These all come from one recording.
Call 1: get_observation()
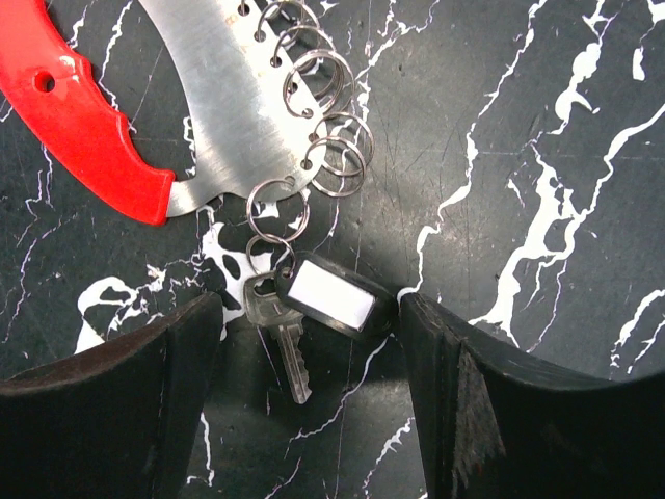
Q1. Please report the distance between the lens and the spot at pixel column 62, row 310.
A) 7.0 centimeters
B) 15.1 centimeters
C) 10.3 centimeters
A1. B

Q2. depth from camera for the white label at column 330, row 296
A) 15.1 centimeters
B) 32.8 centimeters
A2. A

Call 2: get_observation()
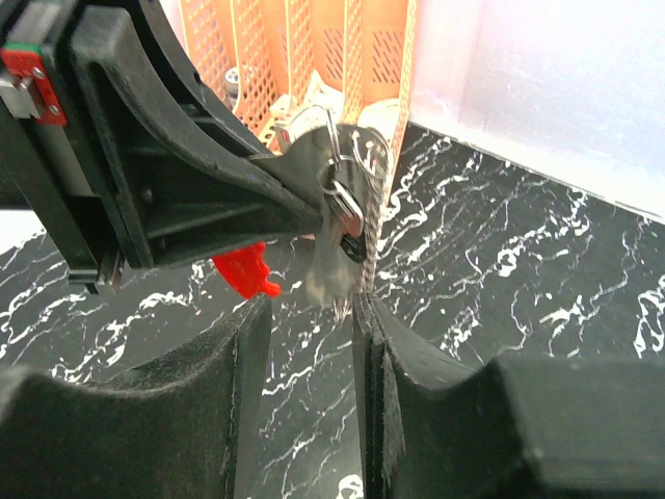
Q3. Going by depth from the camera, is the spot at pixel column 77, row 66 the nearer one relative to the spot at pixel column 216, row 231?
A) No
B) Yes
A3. B

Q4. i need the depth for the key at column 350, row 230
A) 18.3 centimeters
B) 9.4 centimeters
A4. A

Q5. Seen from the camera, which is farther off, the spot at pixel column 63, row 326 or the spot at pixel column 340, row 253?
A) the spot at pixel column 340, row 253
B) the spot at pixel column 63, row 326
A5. B

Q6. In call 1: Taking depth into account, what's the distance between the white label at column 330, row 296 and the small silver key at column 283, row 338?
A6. 2.4 centimeters

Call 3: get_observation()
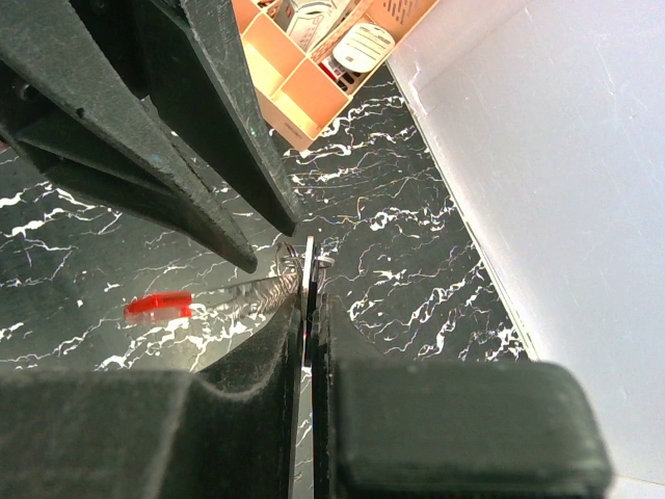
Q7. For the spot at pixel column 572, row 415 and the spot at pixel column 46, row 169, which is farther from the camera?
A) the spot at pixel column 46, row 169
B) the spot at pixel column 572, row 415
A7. A

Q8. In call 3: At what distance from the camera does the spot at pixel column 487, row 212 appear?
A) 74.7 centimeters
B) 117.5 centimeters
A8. A

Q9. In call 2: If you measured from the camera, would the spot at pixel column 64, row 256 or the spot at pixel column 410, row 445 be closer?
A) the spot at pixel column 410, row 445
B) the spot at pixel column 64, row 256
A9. A

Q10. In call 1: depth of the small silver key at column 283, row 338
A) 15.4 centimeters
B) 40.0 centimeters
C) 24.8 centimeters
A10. A

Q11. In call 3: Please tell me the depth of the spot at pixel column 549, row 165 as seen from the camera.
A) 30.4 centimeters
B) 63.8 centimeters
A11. B

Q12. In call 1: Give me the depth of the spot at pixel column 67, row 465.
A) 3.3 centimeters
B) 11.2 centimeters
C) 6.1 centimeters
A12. C

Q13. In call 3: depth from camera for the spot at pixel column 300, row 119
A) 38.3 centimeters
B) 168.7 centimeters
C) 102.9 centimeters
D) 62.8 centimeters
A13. D

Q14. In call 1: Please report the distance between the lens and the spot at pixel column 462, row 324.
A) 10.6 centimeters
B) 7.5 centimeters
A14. A

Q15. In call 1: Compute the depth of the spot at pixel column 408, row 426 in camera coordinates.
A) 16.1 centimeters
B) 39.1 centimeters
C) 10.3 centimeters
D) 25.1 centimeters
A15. A

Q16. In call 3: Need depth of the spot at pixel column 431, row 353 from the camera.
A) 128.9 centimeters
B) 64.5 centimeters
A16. B

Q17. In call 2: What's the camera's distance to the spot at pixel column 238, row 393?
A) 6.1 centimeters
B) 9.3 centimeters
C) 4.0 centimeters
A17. B

